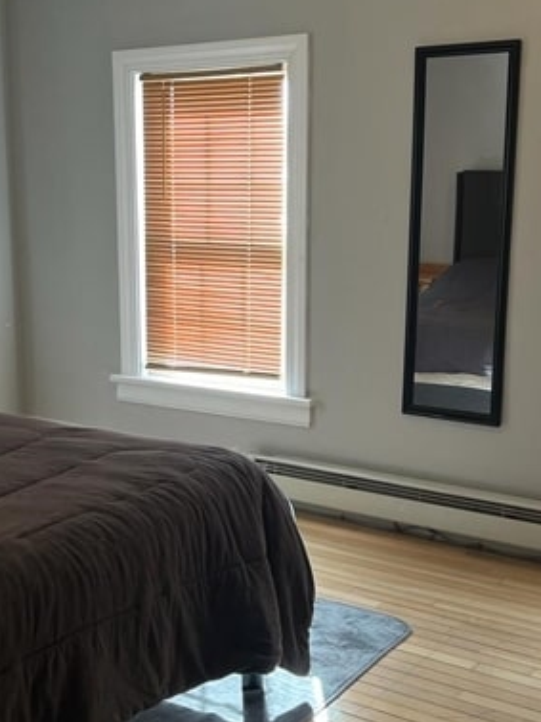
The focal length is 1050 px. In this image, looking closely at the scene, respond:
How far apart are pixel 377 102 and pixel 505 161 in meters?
0.60

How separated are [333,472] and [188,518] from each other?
1.90 m

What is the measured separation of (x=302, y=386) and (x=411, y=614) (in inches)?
51.2

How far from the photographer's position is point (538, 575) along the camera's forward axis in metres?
4.08

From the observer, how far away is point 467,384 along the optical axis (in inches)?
169

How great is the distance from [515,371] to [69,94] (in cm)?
256

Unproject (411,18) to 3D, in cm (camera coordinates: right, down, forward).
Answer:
(55, -136, 421)

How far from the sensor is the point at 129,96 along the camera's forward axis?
16.3ft

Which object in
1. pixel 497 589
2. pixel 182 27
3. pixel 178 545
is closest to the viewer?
pixel 178 545

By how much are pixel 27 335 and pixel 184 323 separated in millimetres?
990

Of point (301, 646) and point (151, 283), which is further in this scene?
point (151, 283)

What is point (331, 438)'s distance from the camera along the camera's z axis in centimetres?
467

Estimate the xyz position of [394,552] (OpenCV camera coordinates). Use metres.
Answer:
(0.50, 0.78, 4.27)

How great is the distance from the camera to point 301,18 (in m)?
4.44

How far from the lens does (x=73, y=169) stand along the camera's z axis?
204 inches

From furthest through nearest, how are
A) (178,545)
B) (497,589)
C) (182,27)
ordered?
(182,27) > (497,589) > (178,545)

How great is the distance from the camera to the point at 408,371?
4.43 meters

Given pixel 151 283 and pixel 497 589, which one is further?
pixel 151 283

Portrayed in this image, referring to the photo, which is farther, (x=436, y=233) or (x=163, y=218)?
(x=163, y=218)

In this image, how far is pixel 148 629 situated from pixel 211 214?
265 cm

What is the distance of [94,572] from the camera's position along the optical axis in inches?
95.2

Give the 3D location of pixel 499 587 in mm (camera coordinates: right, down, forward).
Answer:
(850, 844, 3963)

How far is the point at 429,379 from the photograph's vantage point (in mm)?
4381
